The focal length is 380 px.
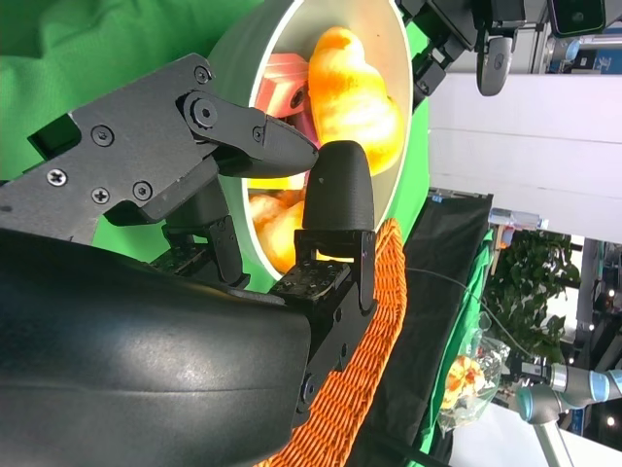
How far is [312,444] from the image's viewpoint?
1.340 ft

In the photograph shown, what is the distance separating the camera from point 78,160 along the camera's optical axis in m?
0.082

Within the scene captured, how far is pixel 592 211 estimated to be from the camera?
2.434 m

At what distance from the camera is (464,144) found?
8.102 ft

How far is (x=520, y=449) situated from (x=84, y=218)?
2082mm

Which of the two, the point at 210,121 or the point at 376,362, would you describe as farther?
the point at 376,362

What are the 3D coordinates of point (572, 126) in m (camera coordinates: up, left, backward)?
(0.595, -1.452, -2.107)

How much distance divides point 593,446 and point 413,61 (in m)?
2.070

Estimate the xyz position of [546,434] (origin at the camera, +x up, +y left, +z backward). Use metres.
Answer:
(-0.754, -0.863, -1.395)

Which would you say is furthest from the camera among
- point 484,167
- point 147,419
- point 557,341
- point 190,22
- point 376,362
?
point 557,341

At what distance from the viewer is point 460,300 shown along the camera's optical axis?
1031mm

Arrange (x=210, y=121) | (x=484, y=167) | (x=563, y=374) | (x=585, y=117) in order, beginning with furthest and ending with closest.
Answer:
(x=484, y=167) > (x=585, y=117) > (x=563, y=374) > (x=210, y=121)

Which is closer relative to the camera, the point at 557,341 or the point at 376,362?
the point at 376,362

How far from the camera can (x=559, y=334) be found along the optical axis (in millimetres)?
4091

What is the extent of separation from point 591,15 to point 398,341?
0.835 m

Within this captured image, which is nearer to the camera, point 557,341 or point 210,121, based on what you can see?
point 210,121

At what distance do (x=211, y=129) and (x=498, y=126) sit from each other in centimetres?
253.5

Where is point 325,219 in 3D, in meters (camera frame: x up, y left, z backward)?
(0.006, -0.004, -0.165)

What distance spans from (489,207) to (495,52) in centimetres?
103.2

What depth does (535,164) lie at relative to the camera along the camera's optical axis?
7.749 feet

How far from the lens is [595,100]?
1972 mm

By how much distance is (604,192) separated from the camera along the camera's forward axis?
7.566 feet

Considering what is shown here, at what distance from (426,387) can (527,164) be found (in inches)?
79.00
